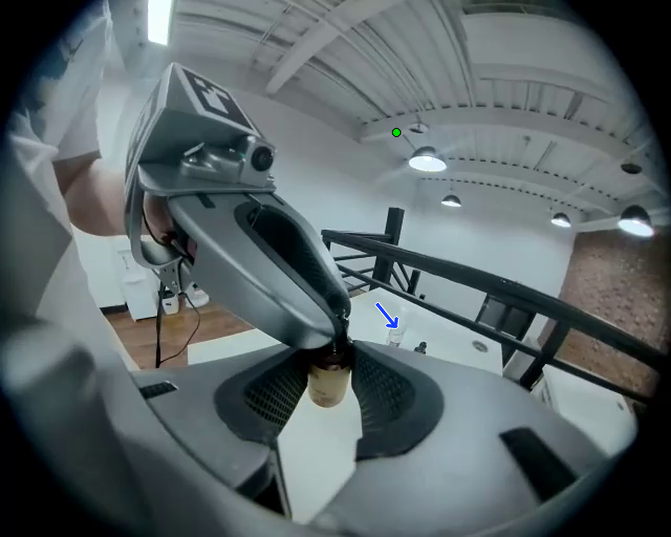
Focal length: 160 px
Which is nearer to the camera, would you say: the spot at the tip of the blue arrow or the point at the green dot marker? spot at the tip of the blue arrow
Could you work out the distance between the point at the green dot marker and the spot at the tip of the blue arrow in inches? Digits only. 121.6
